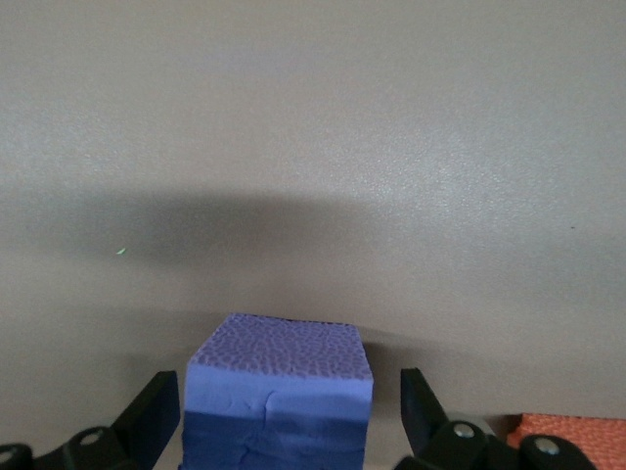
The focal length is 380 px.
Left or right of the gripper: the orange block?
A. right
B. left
A
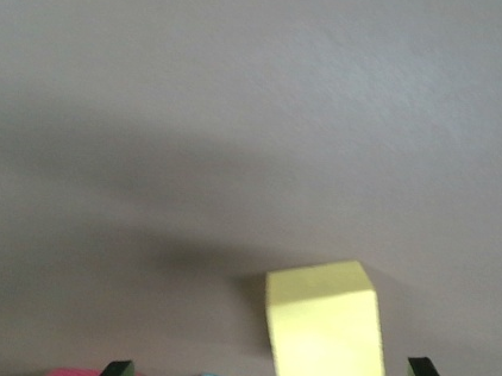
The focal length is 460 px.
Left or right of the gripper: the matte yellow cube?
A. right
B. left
A
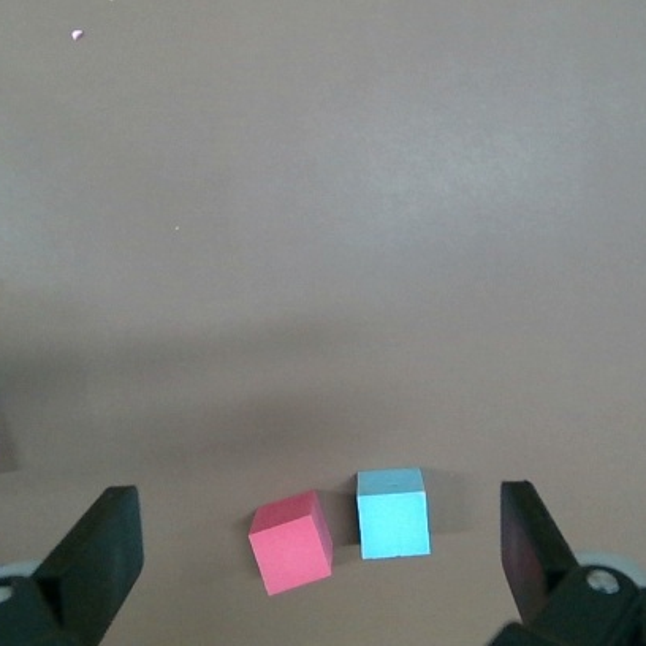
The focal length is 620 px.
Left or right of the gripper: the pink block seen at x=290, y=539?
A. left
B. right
A
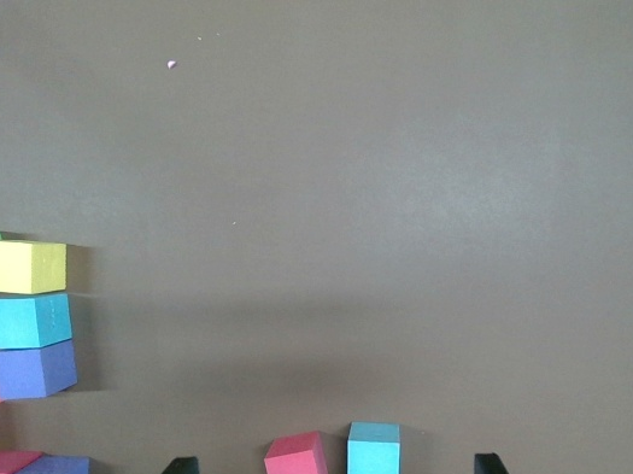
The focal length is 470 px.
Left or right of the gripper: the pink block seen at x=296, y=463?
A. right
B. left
B
